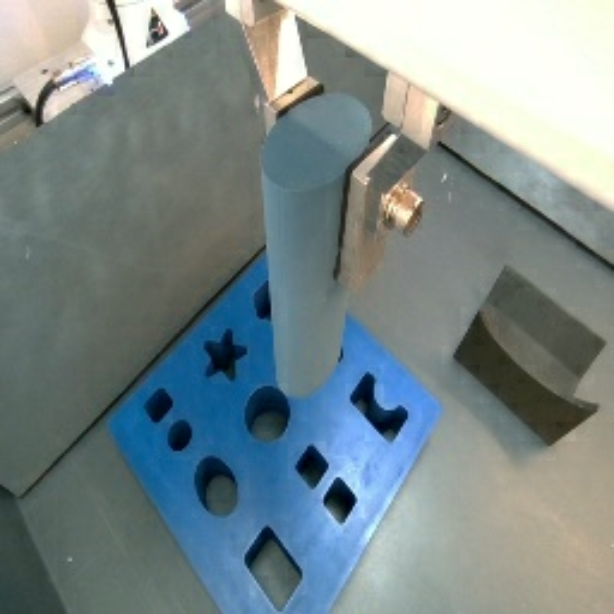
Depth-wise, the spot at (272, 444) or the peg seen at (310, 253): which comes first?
The peg seen at (310, 253), it seems.
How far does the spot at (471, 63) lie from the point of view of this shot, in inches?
2.8 inches or so.
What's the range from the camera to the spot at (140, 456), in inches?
I'd estimate 13.3 inches.
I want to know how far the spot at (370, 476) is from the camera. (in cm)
Somewhere near 33.2 centimetres.
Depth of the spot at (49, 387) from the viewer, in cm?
Estimated at 36.7 centimetres.
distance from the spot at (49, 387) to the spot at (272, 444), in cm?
Estimated: 22.6 centimetres.
